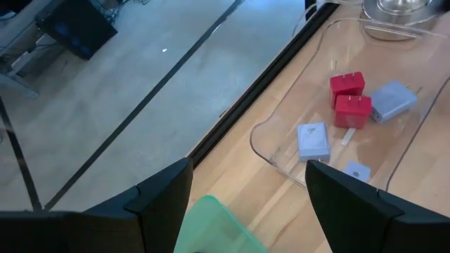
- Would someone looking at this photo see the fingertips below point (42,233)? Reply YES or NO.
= NO
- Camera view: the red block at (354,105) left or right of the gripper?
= right
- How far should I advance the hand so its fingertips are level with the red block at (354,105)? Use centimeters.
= 22.7
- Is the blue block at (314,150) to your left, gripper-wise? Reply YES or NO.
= NO
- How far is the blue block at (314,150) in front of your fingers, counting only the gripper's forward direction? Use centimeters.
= 22.0
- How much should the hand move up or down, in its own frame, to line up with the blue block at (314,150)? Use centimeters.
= 9.5 down
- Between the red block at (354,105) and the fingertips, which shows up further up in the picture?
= the red block at (354,105)
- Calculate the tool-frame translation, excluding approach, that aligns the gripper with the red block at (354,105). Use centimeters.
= 17.5 right / 2.6 down
